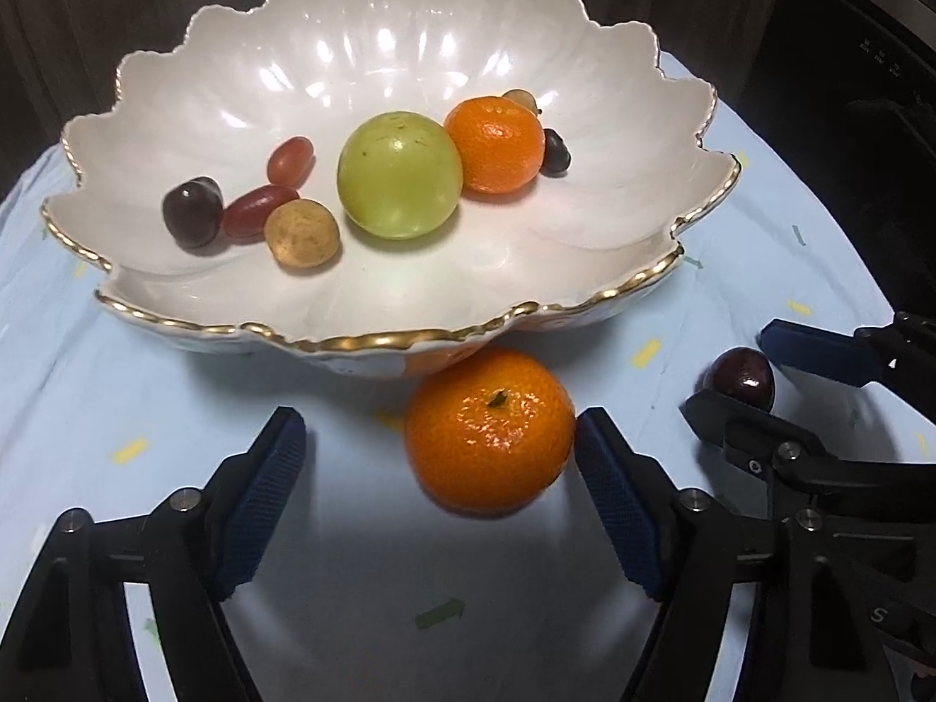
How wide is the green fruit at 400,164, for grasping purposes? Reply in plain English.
That'd be about 4.6 cm.
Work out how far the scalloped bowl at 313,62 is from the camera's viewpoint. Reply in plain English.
Close to 23.6 cm.
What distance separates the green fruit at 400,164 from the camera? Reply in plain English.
I'd estimate 14.4 cm.
